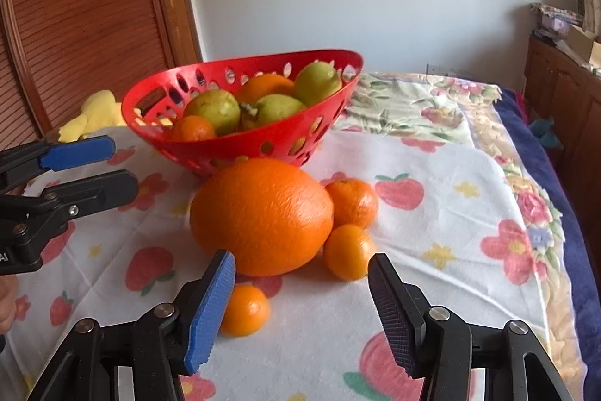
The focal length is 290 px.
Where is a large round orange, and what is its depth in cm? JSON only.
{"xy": [263, 210], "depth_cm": 15.7}
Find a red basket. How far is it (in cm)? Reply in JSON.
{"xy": [160, 95], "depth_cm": 30.6}
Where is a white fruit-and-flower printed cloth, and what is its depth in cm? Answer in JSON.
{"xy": [312, 394], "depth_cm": 12.9}
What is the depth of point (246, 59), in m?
0.358
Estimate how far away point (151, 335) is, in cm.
6.1
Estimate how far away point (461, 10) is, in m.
1.384
